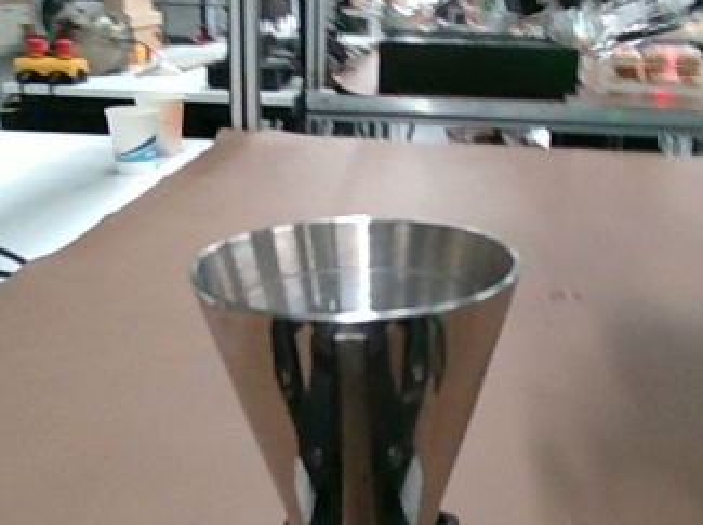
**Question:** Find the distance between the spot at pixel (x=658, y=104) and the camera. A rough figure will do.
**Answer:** Approximately 1.98 meters.

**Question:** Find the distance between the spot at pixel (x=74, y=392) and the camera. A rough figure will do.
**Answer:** Approximately 0.54 meters.

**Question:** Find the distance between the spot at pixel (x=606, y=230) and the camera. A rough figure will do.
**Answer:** Approximately 0.91 meters.

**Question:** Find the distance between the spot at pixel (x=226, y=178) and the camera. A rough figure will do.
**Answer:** Approximately 1.11 meters.

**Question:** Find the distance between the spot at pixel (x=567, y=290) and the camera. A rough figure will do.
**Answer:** Approximately 0.73 meters.

